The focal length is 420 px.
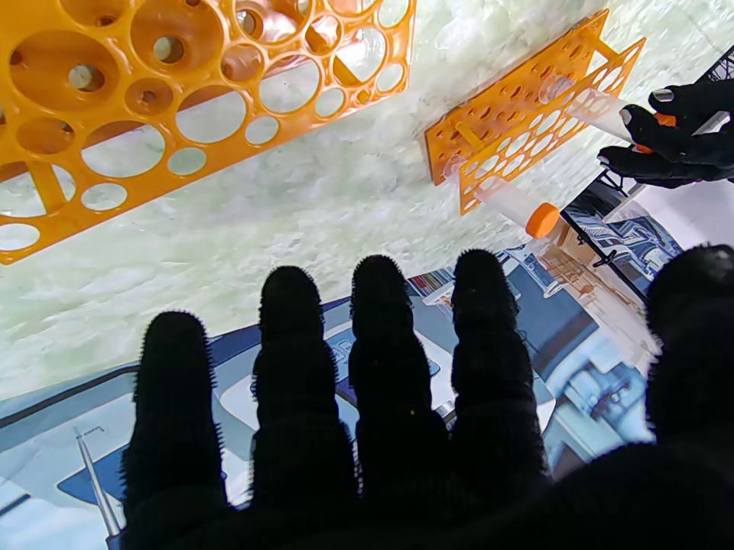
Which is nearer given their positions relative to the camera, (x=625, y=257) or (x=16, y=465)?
(x=16, y=465)

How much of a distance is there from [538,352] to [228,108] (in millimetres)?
1116

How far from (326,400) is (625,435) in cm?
124.3

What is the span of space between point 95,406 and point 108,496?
0.10m

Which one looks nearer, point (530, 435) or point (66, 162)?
point (530, 435)

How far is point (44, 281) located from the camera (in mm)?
277

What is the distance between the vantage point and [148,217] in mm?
281

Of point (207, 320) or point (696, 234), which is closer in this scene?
point (207, 320)

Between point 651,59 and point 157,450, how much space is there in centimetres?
69.3

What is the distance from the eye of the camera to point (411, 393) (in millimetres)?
105

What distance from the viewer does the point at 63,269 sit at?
0.28 m

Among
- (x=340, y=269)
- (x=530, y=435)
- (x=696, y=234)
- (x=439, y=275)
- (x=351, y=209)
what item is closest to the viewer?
(x=530, y=435)

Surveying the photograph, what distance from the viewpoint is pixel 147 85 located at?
0.527 feet

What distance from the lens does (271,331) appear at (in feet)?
0.35

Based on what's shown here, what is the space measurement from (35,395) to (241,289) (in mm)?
272

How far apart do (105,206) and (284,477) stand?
16.1cm

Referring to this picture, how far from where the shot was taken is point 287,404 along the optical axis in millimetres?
96

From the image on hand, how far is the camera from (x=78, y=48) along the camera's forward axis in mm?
166

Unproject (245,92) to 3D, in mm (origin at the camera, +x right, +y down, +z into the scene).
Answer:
(-51, -78, 182)

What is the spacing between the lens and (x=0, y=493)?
1.360ft

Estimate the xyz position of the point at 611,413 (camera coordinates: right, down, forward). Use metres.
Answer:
(0.657, 0.373, 1.069)

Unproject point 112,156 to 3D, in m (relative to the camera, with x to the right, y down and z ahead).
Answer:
(-0.101, -0.047, 0.174)

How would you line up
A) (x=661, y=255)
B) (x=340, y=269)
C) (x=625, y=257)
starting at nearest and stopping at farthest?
1. (x=340, y=269)
2. (x=625, y=257)
3. (x=661, y=255)
